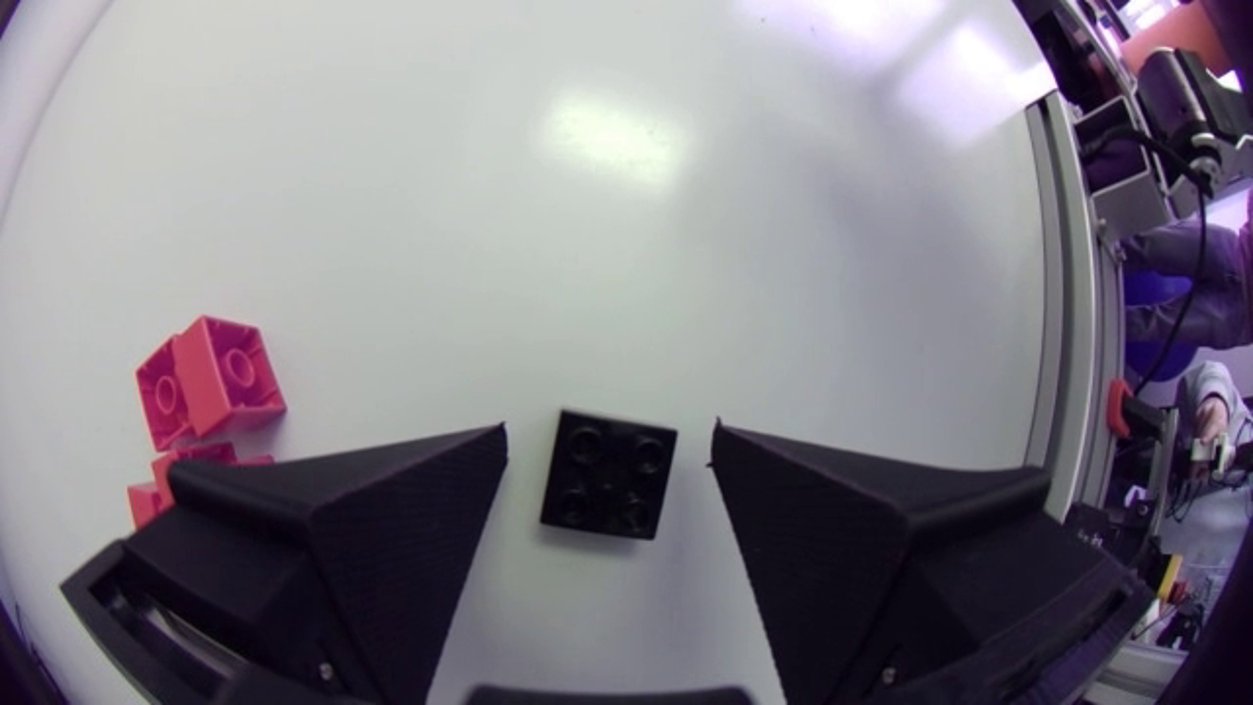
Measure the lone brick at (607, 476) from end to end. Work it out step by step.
True span ≈ 3.0 cm
Opposite edges: (551, 466), (665, 487)
Apparent span = sqrt((665 - 551)^2 + (487 - 466)^2) = 116 px
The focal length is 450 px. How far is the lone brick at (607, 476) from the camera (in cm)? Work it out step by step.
Depth = focal length * true span / apparent span = 450 * 3.0 / 116 = 11.6 cm
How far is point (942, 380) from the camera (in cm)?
14.5
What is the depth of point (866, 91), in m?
0.16
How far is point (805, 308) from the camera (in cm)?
14.1
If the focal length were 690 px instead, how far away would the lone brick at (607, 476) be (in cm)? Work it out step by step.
Depth = focal length * true span / apparent span = 690 * 3.0 / 116 = 17.8 cm
